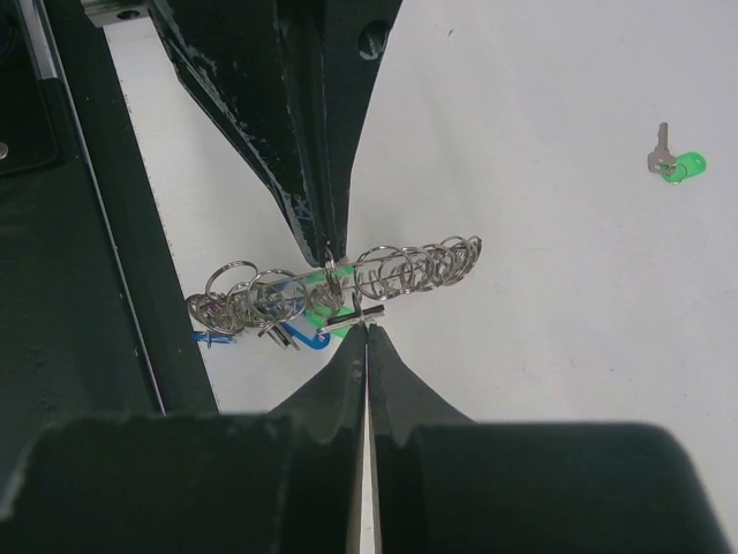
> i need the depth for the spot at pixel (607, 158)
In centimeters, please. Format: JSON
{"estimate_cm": 39.7}
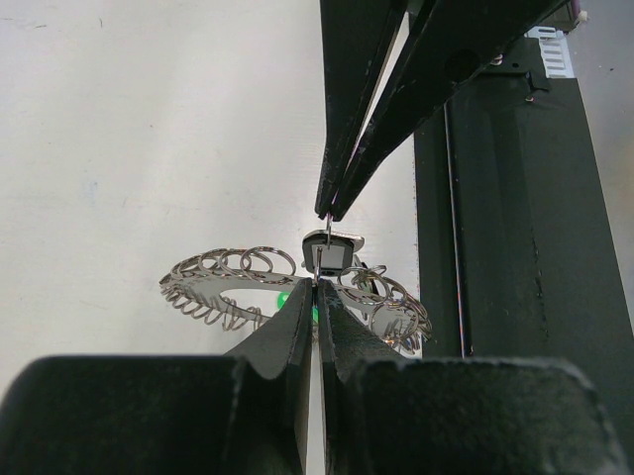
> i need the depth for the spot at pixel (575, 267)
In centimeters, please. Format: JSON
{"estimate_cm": 32.4}
